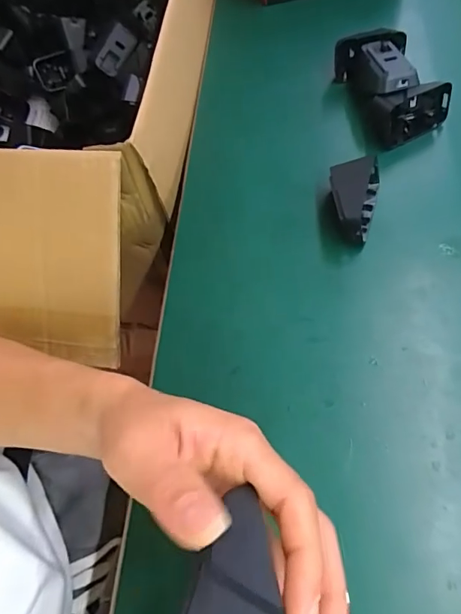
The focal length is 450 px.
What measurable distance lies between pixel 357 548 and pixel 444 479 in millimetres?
70

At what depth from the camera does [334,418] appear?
30.5cm

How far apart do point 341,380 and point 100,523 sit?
0.245 meters

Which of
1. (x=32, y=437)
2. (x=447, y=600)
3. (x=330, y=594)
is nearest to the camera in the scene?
(x=330, y=594)

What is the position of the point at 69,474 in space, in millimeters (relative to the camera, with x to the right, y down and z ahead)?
(-136, 140, 408)

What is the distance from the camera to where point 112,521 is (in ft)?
1.351

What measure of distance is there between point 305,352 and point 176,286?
0.472ft

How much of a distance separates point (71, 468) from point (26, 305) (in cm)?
14.6

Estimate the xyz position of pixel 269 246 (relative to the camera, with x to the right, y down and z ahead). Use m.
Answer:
(0.035, -0.055, 0.390)

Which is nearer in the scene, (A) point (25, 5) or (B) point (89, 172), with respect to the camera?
(B) point (89, 172)

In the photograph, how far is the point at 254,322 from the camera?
14.15 inches

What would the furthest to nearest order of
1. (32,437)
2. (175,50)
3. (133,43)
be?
(133,43) > (175,50) > (32,437)

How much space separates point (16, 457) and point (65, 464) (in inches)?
1.55

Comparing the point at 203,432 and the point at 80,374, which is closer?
the point at 203,432

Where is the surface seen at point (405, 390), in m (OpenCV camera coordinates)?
(0.122, 0.057, 0.310)

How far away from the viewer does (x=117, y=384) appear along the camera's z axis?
0.263 metres

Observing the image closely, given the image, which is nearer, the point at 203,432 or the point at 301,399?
the point at 203,432

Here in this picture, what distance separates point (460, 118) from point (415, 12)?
0.169 metres

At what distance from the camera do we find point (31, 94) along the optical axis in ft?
2.117

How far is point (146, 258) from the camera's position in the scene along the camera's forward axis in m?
0.487

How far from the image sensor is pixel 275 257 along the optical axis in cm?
38.5

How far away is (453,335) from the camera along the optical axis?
322 millimetres

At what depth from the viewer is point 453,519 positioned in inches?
10.80
